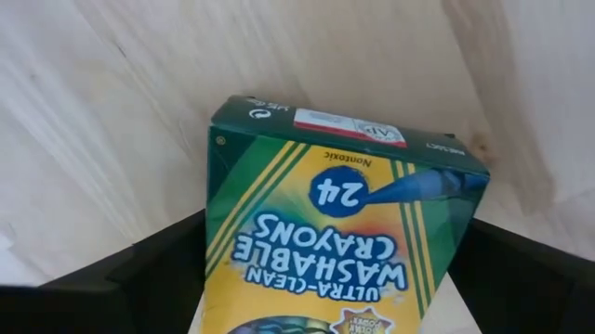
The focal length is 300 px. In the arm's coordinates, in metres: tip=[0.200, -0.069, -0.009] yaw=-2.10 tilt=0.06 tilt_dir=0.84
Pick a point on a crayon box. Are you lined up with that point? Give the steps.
Crayon box: at (346, 194)
Where the gripper would land: (327, 221)
Gap right in the image ≈ 0.004 m
Gap up in the image ≈ 0.022 m
Image right, in the arm's axes = (cos(yaw), sin(yaw)) = (cos(-2.10), sin(-2.10)) = (-0.505, -0.863)
Image up, in the arm's axes = (-sin(yaw), cos(yaw)) = (0.863, -0.505)
Move = gap right * image right + gap up * image up = 0.004 * (-0.505, -0.863) + 0.022 * (0.863, -0.505) = (0.017, -0.015) m
Goal = tip + move = (0.200, -0.069) + (0.017, -0.015) = (0.217, -0.084) m
Distance to move = sqrt(0.017^2 + (-0.015)^2) = 0.023 m
Lined up (within 0.02 m)? 0.023 >= 0.02, so no
